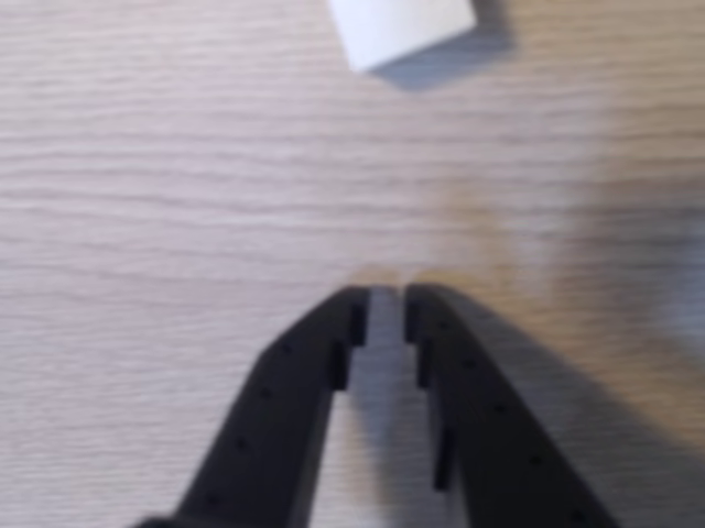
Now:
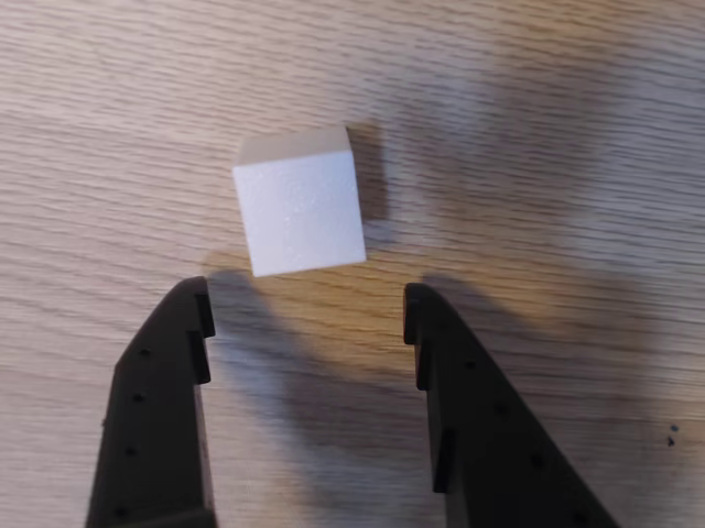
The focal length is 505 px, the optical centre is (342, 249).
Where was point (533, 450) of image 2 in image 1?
on the gripper
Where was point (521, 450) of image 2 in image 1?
on the gripper
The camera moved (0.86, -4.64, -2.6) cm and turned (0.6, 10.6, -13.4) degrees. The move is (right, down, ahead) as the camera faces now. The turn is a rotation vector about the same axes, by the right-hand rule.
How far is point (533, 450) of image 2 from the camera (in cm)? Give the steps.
Same point in image 1: it moves with the camera, so can't triangulate
Depth ≈ 7.4 cm
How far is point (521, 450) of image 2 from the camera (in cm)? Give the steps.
Same point in image 1: it moves with the camera, so can't triangulate
Depth ≈ 7.4 cm
